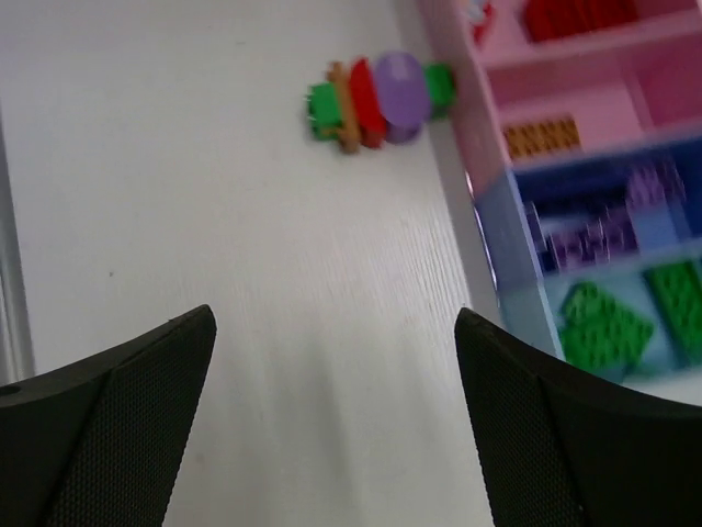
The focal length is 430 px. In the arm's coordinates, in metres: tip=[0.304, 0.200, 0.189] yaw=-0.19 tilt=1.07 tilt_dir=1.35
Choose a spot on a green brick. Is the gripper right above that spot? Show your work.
Green brick: at (674, 282)
Going straight down, the gripper lands at: (331, 335)
Offset right in the picture: about 0.259 m
Offset up in the picture: about 0.040 m
Picture right, in the arm's axes = (cos(yaw), sin(yaw)) = (cos(-0.19), sin(-0.19)) = (0.982, -0.189)
Picture up, in the arm's axes = (-sin(yaw), cos(yaw)) = (0.189, 0.982)
Move = offset right * picture right + offset up * picture up = 0.259 * (0.982, -0.189) + 0.040 * (0.189, 0.982) = (0.262, -0.010) m
Goal = tip + move = (0.304, 0.200) + (0.262, -0.010) = (0.566, 0.190) m
Length of the move = sqrt(0.262^2 + (-0.010)^2) = 0.262 m
Lined up (within 0.02 m)? 0.262 >= 0.02, so no
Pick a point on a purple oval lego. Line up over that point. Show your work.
Purple oval lego: at (398, 74)
Going straight down, the gripper lands at: (331, 335)
Offset right in the picture: about 0.047 m
Offset up in the picture: about 0.193 m
Picture right, in the arm's axes = (cos(yaw), sin(yaw)) = (cos(-0.19), sin(-0.19)) = (0.982, -0.189)
Picture up, in the arm's axes = (-sin(yaw), cos(yaw)) = (0.189, 0.982)
Move = offset right * picture right + offset up * picture up = 0.047 * (0.982, -0.189) + 0.193 * (0.189, 0.982) = (0.083, 0.181) m
Goal = tip + move = (0.304, 0.200) + (0.083, 0.181) = (0.387, 0.381) m
Length of the move = sqrt(0.083^2 + 0.181^2) = 0.199 m
Lined up before moving (within 0.02 m)? 0.199 >= 0.02, so no
